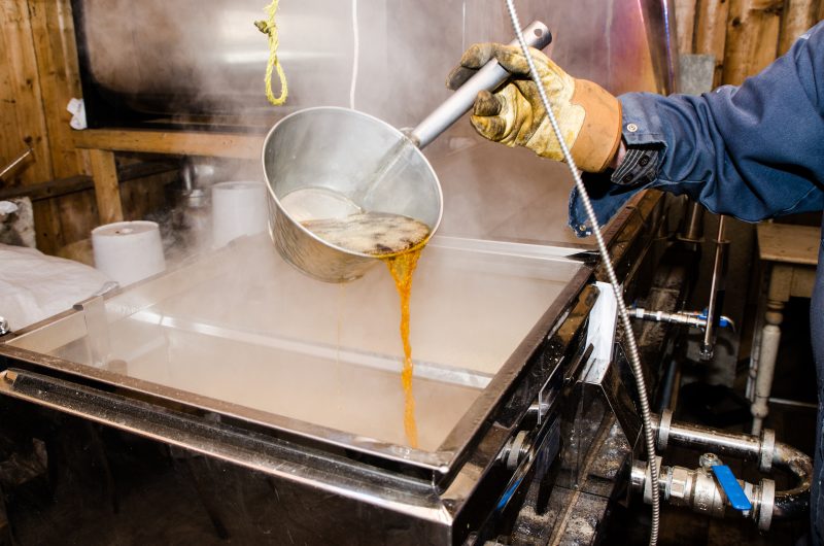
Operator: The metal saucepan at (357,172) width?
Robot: approximately 7.6 inches
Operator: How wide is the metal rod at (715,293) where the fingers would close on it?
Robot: approximately 0.9 inches
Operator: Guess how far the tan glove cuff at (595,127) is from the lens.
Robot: approximately 40.1 inches
